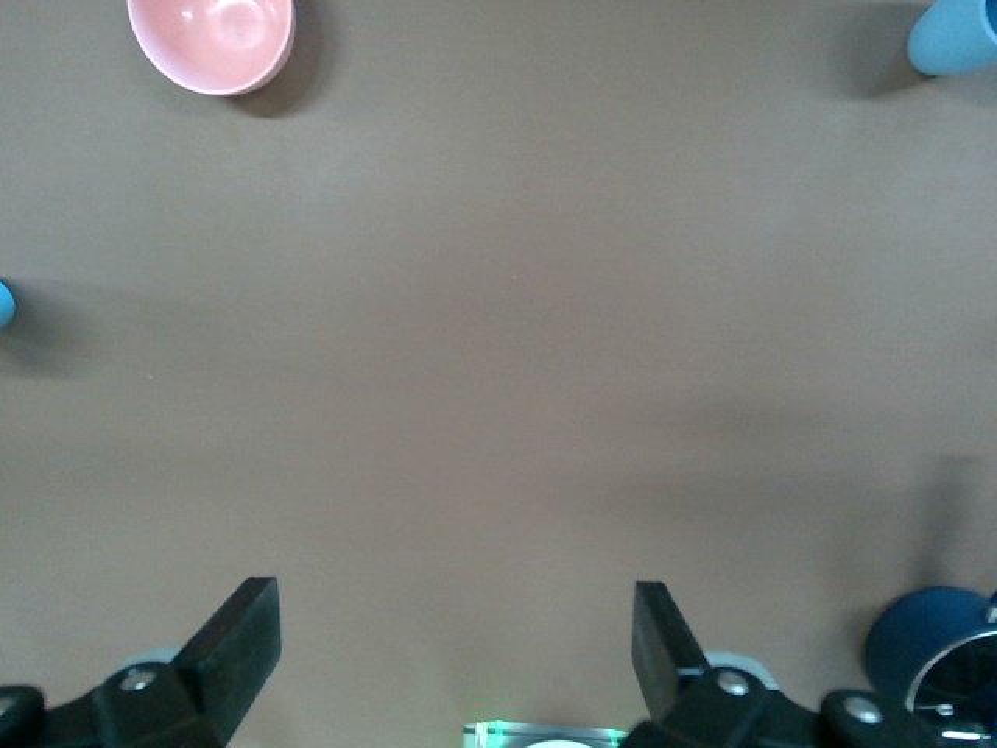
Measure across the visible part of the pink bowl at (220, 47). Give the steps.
Real size ≈ 12.5 cm
Edges: (142, 47), (290, 47)
Size in the image = 290 - 142 = 148 px
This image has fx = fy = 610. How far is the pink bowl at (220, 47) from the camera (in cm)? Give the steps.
Depth = focal length * real size / size in the image = 610 * 12.5 / 148 = 51.5 cm
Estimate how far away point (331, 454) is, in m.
0.630
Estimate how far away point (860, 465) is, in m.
0.619
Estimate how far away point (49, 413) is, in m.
0.627
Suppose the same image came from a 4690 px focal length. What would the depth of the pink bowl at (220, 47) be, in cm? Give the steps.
Depth = focal length * real size / size in the image = 4690 * 12.5 / 148 = 396.1 cm
